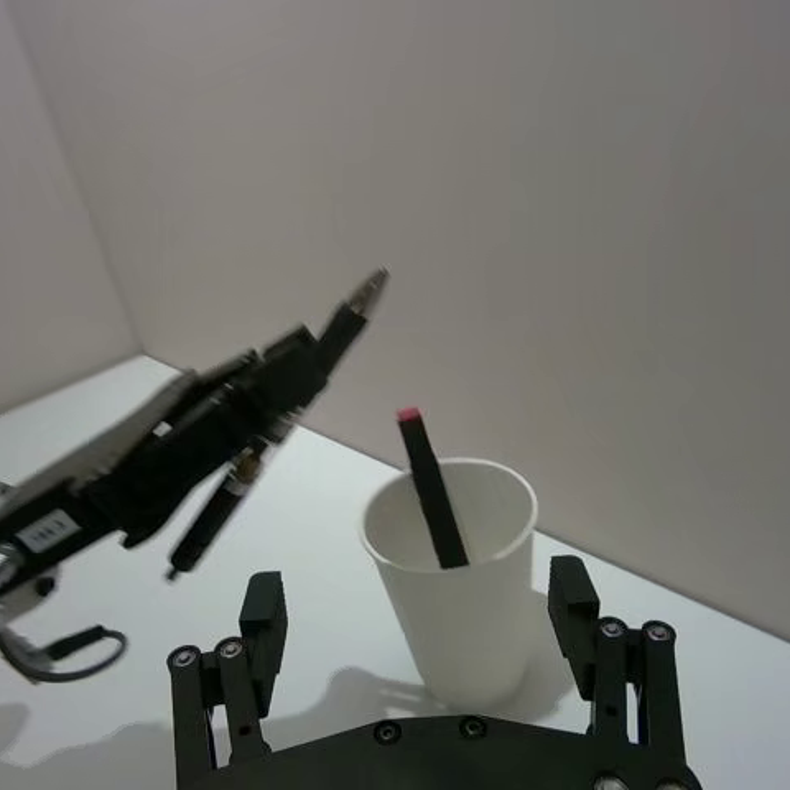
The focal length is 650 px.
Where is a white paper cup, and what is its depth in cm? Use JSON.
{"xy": [464, 618], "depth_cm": 29.6}
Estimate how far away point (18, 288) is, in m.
0.776
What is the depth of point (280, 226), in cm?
52.3
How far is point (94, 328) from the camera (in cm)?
85.1
